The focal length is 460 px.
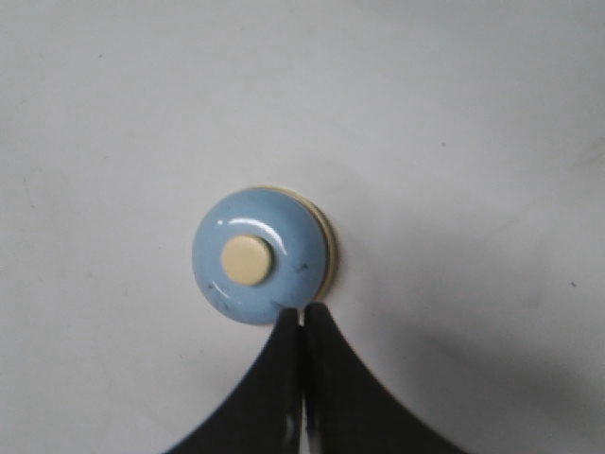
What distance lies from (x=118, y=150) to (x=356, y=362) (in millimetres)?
193

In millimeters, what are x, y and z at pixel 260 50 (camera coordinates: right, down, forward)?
(-19, -82, 232)

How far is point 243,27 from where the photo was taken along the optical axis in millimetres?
234

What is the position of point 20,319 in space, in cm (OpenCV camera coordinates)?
(-14.2, 5.2, 23.9)

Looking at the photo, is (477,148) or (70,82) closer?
(477,148)

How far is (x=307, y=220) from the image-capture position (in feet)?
0.65

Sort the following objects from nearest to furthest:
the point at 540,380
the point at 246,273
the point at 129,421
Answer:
1. the point at 246,273
2. the point at 540,380
3. the point at 129,421

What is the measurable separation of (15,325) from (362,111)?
205 millimetres

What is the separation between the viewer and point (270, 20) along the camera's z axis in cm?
23.3

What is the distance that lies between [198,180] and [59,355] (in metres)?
0.11

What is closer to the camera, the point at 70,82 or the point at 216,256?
the point at 216,256

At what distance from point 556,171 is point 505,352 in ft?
0.27

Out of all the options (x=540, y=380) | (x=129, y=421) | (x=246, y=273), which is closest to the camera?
(x=246, y=273)

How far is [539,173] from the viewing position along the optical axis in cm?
21.1

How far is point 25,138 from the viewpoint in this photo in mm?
245

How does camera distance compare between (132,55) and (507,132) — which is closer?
(507,132)

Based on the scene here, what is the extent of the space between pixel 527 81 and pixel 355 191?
0.09 meters

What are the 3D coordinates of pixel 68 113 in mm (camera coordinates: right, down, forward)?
(-120, -53, 243)

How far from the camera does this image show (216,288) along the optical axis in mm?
193

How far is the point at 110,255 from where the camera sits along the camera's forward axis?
9.25 inches

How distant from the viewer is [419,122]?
0.22 metres

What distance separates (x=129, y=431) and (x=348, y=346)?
0.18 m

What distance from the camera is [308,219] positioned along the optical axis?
19.9cm
